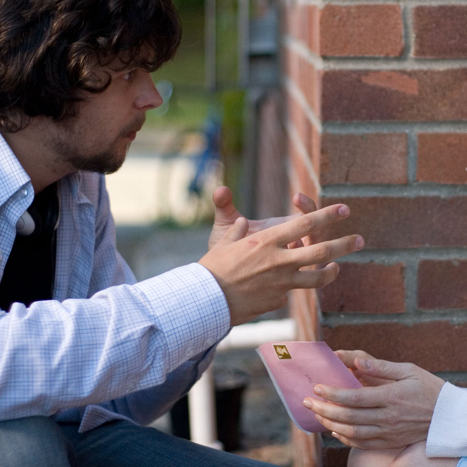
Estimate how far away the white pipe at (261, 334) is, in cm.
339.5
